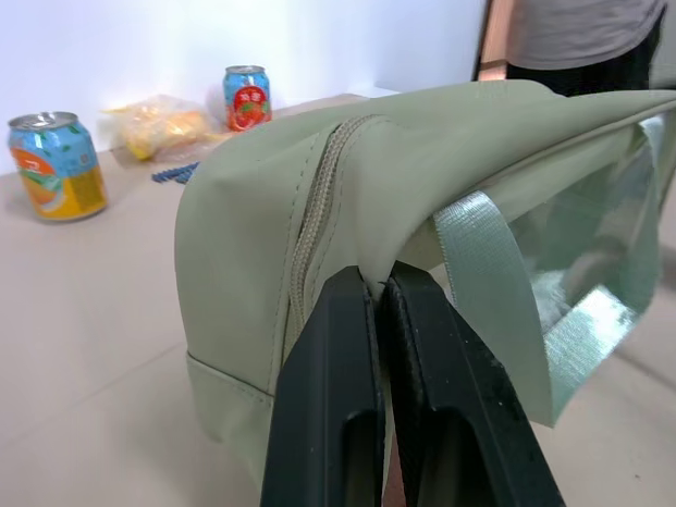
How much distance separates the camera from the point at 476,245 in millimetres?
102

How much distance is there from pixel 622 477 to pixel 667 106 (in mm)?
162

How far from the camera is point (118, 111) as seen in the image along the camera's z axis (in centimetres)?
54.2

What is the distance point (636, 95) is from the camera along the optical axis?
0.135m

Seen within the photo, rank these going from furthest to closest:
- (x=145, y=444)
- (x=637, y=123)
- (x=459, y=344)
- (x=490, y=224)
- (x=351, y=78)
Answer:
(x=351, y=78), (x=145, y=444), (x=637, y=123), (x=490, y=224), (x=459, y=344)

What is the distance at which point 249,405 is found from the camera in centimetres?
14.8

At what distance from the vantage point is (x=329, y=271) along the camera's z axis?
11.0 centimetres

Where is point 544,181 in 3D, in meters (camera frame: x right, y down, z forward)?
(0.057, -0.020, 0.118)

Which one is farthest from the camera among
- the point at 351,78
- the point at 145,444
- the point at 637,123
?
the point at 351,78

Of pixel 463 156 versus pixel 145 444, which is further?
pixel 145 444

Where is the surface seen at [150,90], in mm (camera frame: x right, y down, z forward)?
(-254, -222, 580)

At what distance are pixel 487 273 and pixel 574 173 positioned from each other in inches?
1.94

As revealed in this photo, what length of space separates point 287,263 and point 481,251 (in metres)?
0.051

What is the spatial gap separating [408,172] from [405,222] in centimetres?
1.6

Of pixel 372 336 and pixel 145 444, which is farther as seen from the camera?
pixel 145 444

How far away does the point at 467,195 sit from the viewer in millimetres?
103

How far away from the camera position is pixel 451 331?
69mm

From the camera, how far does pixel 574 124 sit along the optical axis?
11.9 cm

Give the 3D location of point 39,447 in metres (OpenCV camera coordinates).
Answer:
(-0.145, 0.095, 0.205)

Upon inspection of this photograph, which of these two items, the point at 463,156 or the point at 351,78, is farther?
the point at 351,78

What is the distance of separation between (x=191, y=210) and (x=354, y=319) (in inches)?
3.53

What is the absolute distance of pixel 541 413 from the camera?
12.3 cm
